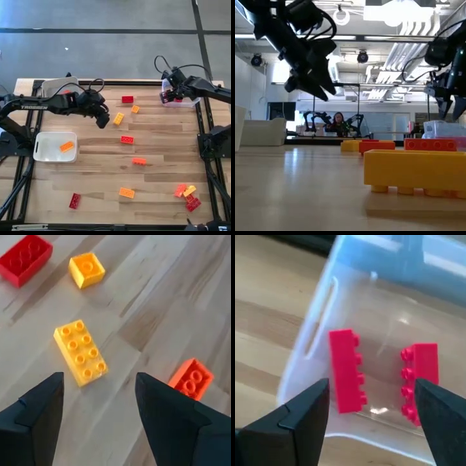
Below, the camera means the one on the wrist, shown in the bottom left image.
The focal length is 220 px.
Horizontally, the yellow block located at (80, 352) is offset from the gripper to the left.
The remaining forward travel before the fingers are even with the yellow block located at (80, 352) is 0.116 meters.
